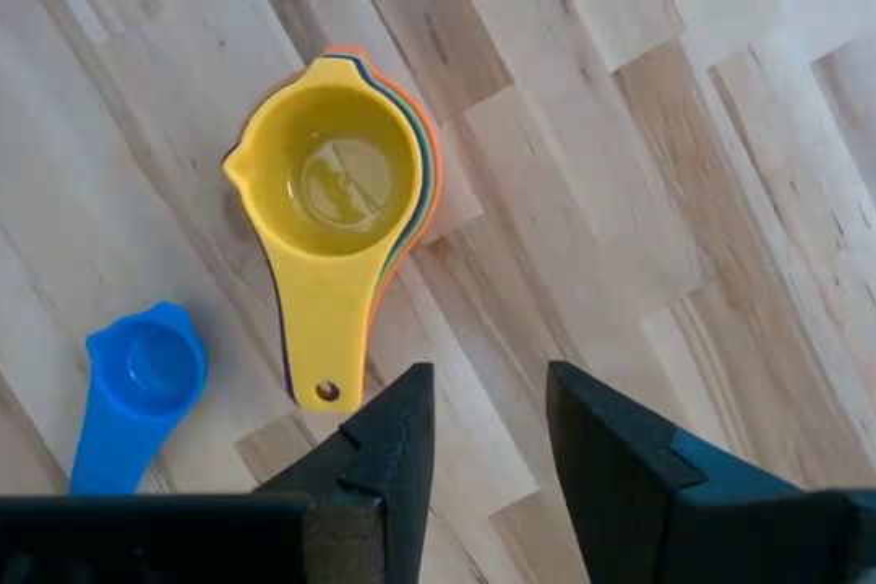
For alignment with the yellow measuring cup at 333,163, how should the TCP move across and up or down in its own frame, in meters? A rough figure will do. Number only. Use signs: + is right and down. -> -0.06, -0.03
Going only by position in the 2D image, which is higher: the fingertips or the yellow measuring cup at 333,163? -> the yellow measuring cup at 333,163
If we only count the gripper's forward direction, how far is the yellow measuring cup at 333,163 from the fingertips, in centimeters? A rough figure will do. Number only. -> 15
